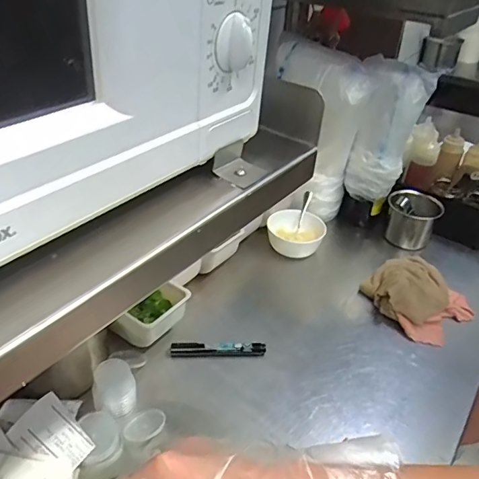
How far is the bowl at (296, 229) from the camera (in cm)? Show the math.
Edges: (272, 247), (319, 217)
Real size ≈ 10.6 cm
Apparent size = √((319 - 272)² + (247 - 217)²) = 56 px
Focal length ≈ 470 px
Distance = focal length × real size / apparent size = 470 × 10.6 / 56 = 89.0 cm
